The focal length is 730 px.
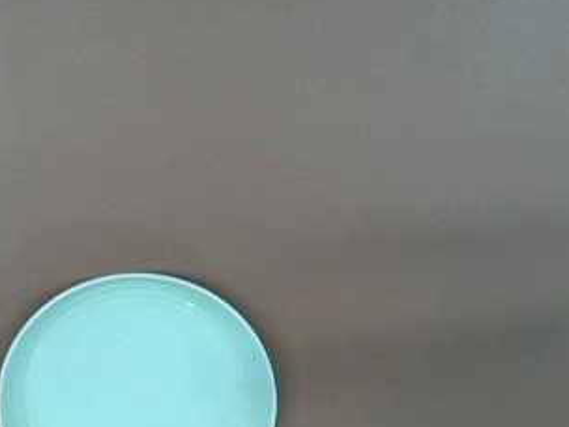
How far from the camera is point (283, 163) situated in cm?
51.1

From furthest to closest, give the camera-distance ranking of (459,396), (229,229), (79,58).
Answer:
(459,396) → (229,229) → (79,58)

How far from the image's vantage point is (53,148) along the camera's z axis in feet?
1.58

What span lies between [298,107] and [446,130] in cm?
10.4

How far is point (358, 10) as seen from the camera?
507 millimetres

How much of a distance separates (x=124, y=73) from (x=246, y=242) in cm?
14.2

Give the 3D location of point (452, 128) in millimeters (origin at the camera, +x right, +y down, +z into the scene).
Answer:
(112, -57, 529)

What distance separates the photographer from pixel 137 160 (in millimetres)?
492

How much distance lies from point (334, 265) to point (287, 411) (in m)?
0.12

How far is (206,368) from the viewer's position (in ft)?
1.70

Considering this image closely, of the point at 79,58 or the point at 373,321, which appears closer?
the point at 79,58

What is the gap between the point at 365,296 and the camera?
535 mm

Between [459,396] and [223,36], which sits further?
[459,396]

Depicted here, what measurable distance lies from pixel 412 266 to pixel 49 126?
0.895 feet

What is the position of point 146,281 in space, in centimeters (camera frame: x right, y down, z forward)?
(-9.5, 4.7, 49.2)

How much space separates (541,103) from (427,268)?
0.441ft

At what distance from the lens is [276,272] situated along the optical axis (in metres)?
0.52

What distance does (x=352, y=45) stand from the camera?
0.51 m

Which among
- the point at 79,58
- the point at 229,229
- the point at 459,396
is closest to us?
the point at 79,58

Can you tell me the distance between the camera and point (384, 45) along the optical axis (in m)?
0.51

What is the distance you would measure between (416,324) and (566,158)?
0.15 m

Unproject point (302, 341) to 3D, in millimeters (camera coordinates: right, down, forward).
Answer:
(12, 94, 531)
